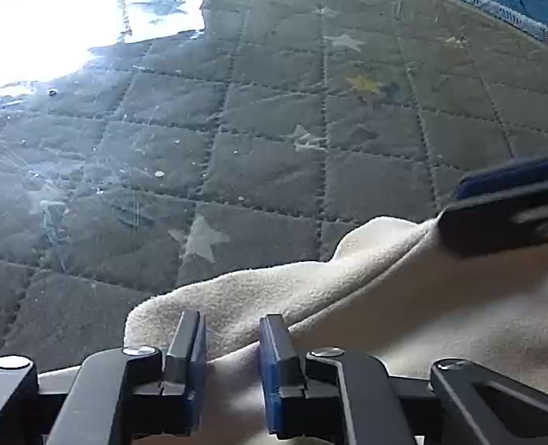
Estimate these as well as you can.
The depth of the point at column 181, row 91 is thirty-two centimetres.
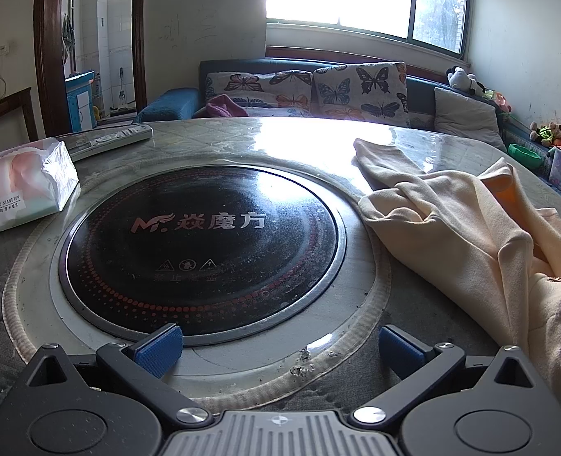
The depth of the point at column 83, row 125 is two hundred seventy-two centimetres.
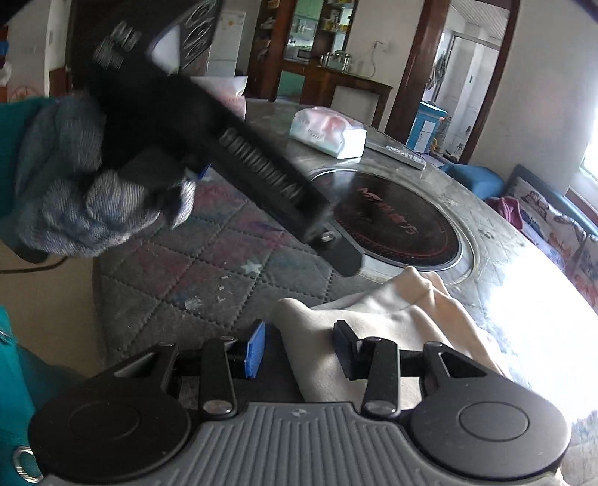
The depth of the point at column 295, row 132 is forty-nine centimetres.
